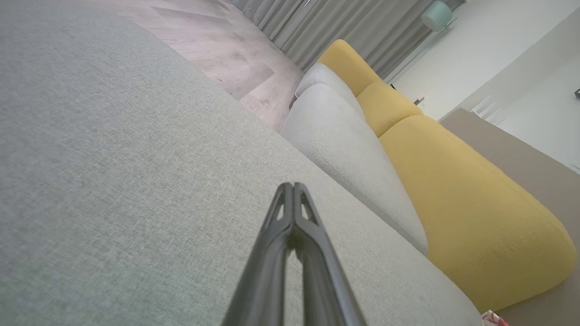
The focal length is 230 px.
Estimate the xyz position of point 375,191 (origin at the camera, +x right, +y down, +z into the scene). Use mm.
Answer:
(247, 83, 669)

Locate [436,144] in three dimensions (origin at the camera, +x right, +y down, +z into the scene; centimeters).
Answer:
(73.2, -9.4, 114.5)

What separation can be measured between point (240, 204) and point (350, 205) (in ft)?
0.782

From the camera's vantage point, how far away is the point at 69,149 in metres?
0.145

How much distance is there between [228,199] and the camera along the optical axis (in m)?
0.206

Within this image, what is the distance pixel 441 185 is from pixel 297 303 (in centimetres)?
98.0

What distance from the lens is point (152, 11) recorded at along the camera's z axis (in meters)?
1.285

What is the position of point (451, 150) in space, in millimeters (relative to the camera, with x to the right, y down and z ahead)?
(745, -58, 1051)

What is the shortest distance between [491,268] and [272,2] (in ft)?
11.841

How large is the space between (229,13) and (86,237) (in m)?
3.104

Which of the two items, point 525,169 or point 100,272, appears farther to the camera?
point 525,169

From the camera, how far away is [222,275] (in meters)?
0.157

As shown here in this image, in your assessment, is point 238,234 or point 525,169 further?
point 525,169

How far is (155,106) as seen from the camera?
0.743ft

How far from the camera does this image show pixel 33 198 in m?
0.115

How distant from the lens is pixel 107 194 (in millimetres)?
142

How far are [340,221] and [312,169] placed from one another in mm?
110

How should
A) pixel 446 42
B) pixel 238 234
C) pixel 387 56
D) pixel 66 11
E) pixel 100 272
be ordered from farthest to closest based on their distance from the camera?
1. pixel 387 56
2. pixel 446 42
3. pixel 66 11
4. pixel 238 234
5. pixel 100 272

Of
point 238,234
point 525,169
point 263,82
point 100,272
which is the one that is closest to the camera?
point 100,272

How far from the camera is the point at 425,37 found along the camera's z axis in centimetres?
313.5

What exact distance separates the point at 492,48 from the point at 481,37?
31.9 cm

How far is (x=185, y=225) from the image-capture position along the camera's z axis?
163 mm

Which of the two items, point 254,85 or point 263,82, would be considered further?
point 263,82
